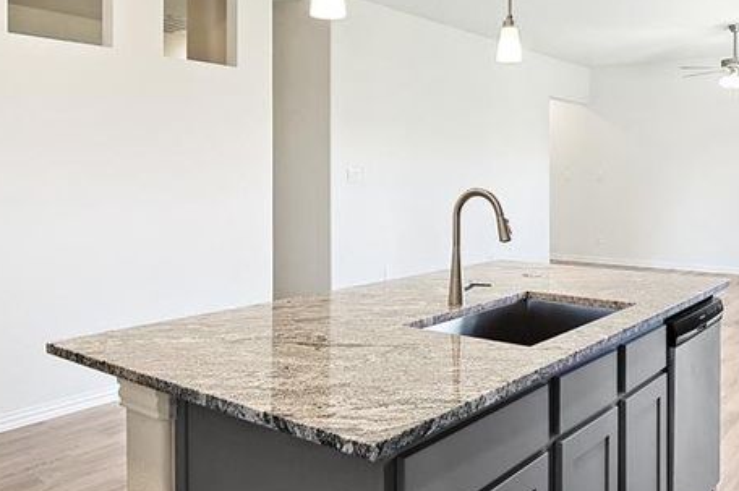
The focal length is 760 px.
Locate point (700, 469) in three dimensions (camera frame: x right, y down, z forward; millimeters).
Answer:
(1156, 775, 2619)

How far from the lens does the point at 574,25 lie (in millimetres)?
7079

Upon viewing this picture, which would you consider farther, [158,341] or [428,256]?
[428,256]

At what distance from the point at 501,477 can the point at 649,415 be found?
0.84 m

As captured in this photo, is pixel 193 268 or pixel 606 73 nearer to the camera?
pixel 193 268

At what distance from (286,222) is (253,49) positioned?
190 centimetres

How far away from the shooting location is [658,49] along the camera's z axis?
8395mm

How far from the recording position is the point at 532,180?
27.9 ft

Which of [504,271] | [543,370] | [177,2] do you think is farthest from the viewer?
[177,2]

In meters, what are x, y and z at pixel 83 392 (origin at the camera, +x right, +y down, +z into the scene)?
(-1.49, 0.77, 4.17)

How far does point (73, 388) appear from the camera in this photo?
4.11 m

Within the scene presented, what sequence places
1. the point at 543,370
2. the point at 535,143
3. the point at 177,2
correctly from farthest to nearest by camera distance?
1. the point at 535,143
2. the point at 177,2
3. the point at 543,370

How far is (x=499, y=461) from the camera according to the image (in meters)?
1.54

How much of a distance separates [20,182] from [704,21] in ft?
19.8

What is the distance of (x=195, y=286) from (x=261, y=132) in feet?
3.50

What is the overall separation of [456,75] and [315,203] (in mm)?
2197

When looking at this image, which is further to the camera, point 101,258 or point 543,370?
point 101,258

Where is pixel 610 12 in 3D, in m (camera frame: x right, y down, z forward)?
(2.16, -2.09, 6.52)

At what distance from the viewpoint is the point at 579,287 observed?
263 centimetres

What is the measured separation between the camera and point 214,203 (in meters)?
4.69

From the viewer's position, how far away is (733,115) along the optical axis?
8.85m

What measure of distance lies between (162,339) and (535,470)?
926mm

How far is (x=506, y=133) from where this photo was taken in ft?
26.6
